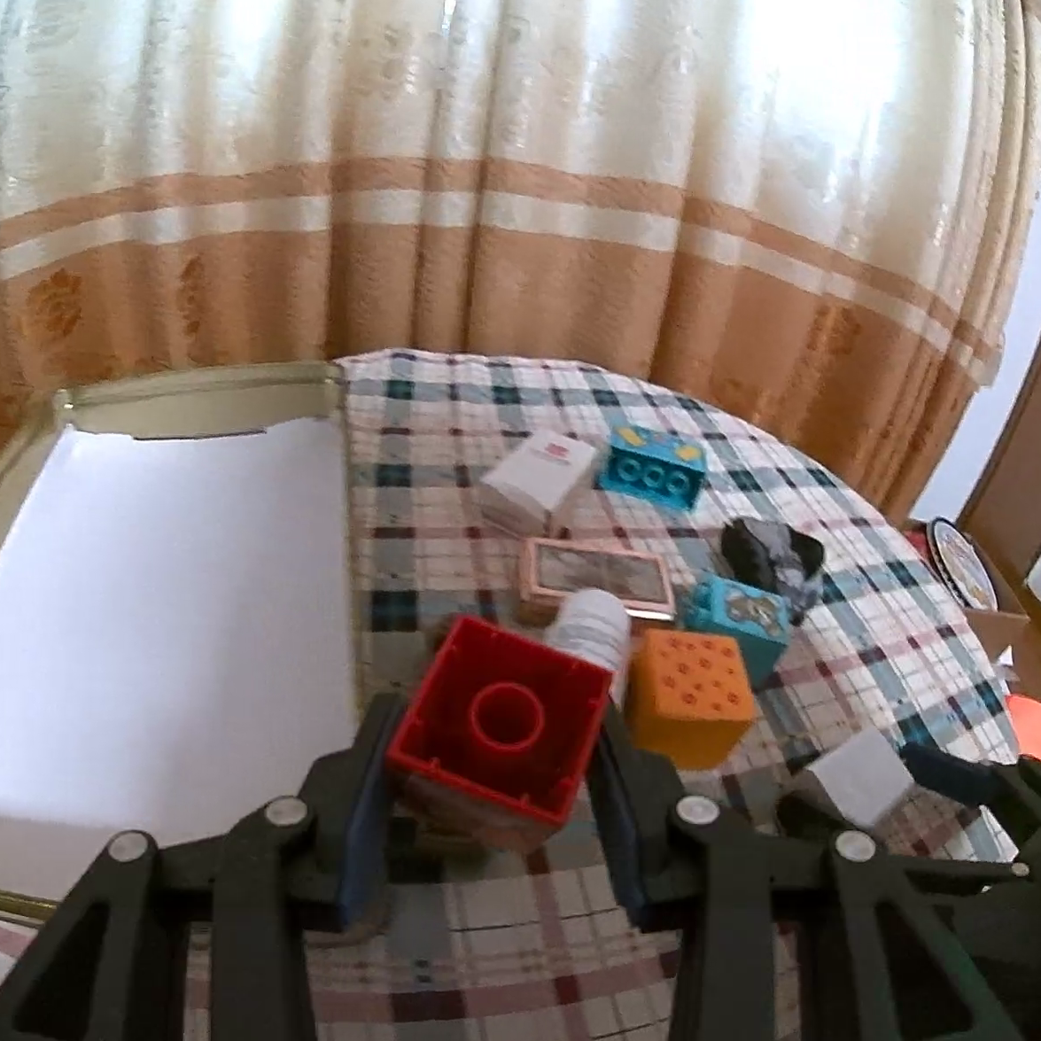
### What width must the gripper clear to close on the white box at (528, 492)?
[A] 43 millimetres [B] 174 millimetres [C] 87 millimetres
A

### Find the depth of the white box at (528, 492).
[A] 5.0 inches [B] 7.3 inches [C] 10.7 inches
C

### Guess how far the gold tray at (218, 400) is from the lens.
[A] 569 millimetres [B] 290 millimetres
B

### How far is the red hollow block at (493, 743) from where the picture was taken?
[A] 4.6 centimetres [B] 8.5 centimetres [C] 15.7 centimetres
B

